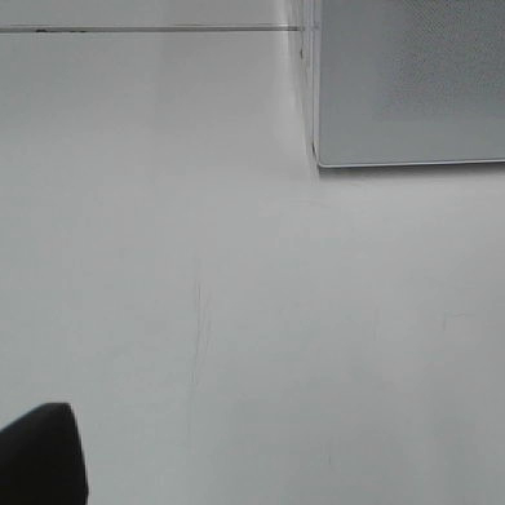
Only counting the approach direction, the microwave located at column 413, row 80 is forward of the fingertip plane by 39 cm.
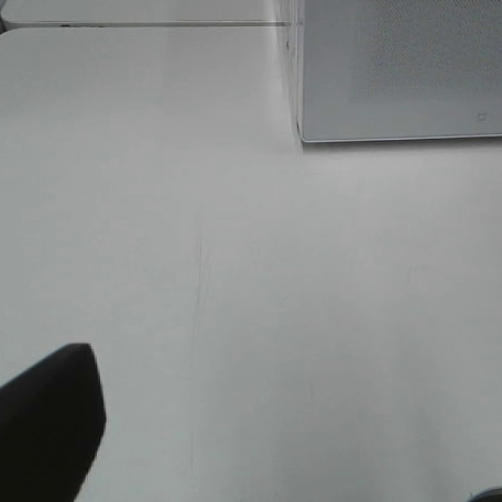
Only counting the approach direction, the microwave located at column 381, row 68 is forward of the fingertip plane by 39 cm.
